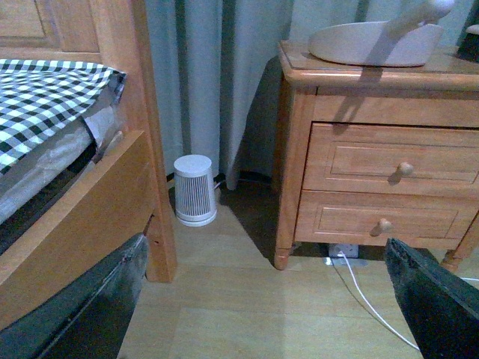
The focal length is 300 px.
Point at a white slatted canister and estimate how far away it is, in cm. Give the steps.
Pixel: (195, 189)
Edges: (194, 154), (196, 226)
Span in pixels = sqrt((196 - 194)^2 + (226 - 154)^2) = 72 px
Physical span ≈ 21.5 cm
Distance from the camera = focal length * physical span / span in pixels = 300 * 21.5 / 72 = 89.6 cm
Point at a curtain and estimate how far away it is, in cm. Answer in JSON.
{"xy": [217, 82], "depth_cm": 82.3}
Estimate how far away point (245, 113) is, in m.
0.84
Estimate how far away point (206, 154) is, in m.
0.87
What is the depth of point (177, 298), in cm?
69.0
